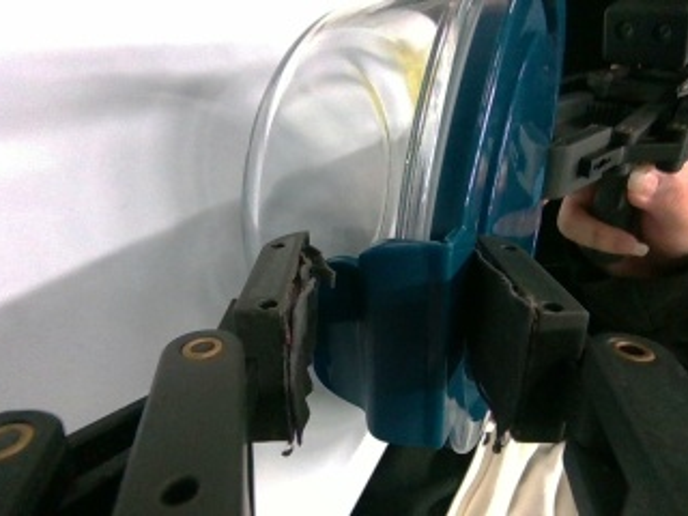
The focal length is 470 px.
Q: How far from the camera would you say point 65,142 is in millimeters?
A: 136 millimeters
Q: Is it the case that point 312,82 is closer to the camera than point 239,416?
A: no
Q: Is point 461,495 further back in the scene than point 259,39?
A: yes
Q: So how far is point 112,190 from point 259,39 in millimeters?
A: 126 millimeters
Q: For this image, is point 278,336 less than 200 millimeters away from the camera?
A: yes
